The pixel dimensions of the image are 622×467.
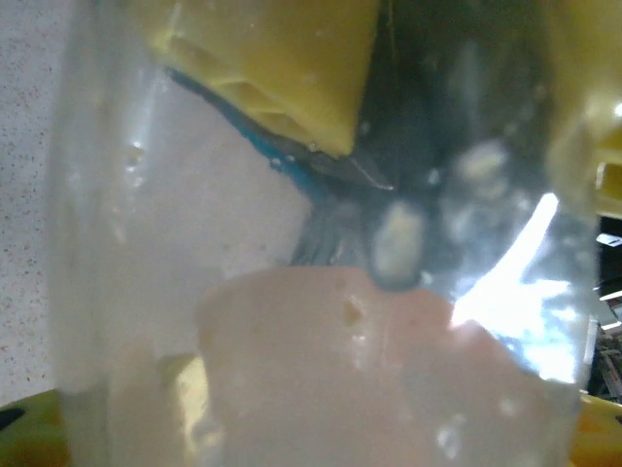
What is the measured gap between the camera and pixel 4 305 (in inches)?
10.95

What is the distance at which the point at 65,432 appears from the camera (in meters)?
0.06

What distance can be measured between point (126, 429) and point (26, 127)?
15.47 inches

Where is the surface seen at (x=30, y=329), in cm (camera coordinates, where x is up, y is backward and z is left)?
(-7.3, -28.4, 21.3)

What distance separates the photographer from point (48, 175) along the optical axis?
0.34m

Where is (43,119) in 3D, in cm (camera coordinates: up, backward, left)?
(11.0, -36.3, 26.0)

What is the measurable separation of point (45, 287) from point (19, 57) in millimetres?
241

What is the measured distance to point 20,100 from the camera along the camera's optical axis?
1.163ft

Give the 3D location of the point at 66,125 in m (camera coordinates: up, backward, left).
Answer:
(0.110, -0.385, 0.251)

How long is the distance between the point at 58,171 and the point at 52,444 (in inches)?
15.02

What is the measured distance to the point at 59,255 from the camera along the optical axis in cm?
34.0

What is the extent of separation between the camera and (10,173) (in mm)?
320

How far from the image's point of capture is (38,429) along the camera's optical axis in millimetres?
59

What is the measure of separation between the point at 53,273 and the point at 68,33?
28.9cm

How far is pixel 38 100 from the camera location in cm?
36.8

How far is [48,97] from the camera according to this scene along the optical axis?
0.38 meters
